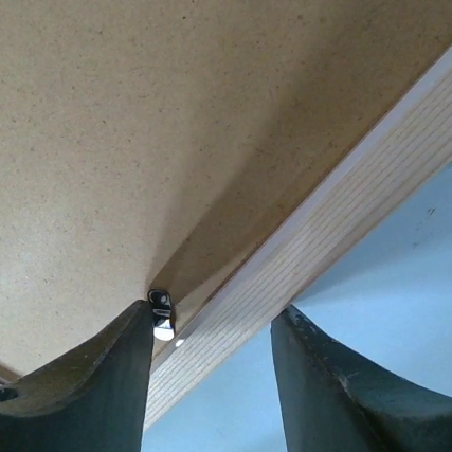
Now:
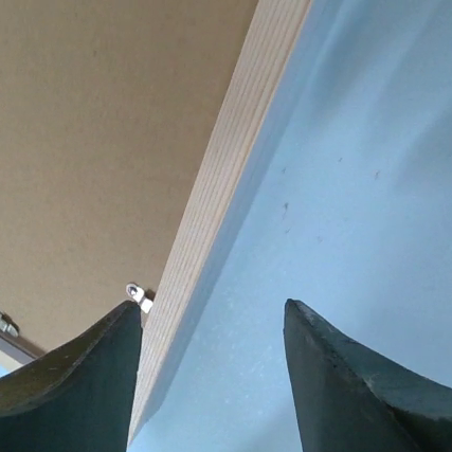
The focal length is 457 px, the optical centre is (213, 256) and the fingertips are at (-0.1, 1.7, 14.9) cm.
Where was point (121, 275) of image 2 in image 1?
[143, 274]
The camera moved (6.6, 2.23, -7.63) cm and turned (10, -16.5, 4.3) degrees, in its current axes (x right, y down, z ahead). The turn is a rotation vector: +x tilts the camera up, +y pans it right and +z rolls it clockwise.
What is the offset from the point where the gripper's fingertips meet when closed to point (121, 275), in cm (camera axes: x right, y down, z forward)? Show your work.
Same point in image 1: (143, 274)
Lens distortion: small
With the camera's turn undone = (143, 274) rotated by (-10, 16.5, -4.3) degrees = (280, 356)
Shift in x = 280 - 121 = 159 px
Pixels from centre = 280 - 213 = 67 px
Depth = (focal length * move right - pixels from centre * move ahead) / shift = (457 * 6.6 - 67 * (-7.63)) / 159 = (3016.2 - (-511.21)) / 159 = 3527.41 / 159 = 22.2 cm
Right of the camera = (x - centre x) * depth / focal length = (121 - 213) * 22.2 / 457 = -4.5 cm
Down from the camera = (y - centre y) * depth / focal length = (275 - 256) * 22.2 / 457 = 0.9 cm
Offset = (right, down, depth) - fingertips = (-4.5, 0.9, 22.2) - (-0.1, 1.7, 14.9) = (-4.4, -0.8, 7.3) cm
Between the fingers? no
